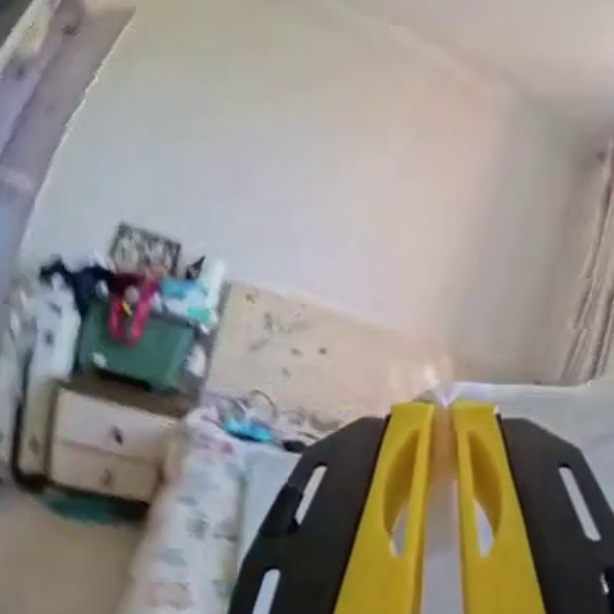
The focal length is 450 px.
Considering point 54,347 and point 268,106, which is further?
point 268,106

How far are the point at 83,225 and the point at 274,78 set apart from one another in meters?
1.45

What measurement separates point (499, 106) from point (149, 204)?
2.56 meters

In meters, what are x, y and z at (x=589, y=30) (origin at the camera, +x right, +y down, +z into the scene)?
(1.602, -1.884, 2.195)

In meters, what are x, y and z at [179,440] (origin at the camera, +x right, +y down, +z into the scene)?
(-0.545, 0.521, 1.787)

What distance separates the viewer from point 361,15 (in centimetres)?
292.9

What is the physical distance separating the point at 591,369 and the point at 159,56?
3396 millimetres

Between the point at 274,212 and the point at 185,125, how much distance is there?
2.565 ft

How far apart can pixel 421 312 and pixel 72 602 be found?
2490 mm

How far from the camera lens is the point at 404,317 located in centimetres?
286.7

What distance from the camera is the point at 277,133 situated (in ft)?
9.10

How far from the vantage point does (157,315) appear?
2215 mm

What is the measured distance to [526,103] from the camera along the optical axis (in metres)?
3.12

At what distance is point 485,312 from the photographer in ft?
9.79

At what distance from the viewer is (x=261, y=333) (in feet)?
8.60

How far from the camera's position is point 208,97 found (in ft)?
8.86

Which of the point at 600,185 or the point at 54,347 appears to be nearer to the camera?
the point at 54,347

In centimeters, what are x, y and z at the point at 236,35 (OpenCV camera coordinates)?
(-56.4, -178.3, 275.4)

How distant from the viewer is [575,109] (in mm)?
2911

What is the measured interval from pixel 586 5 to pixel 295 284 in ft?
8.14
